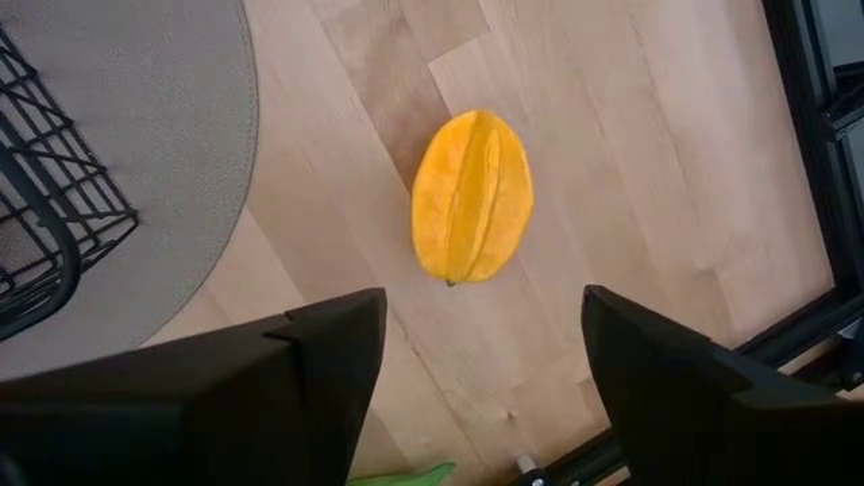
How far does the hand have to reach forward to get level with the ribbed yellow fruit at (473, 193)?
136 mm.
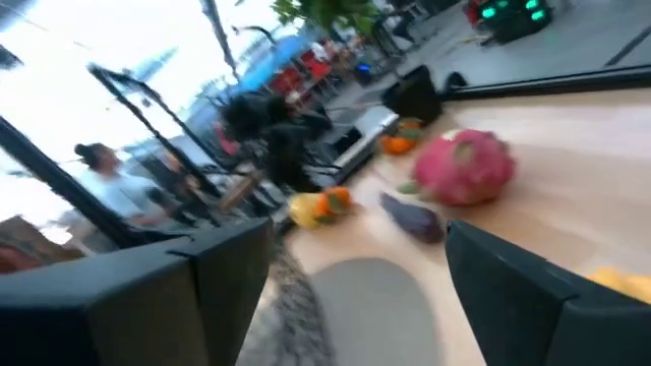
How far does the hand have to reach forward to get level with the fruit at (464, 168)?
252 mm.
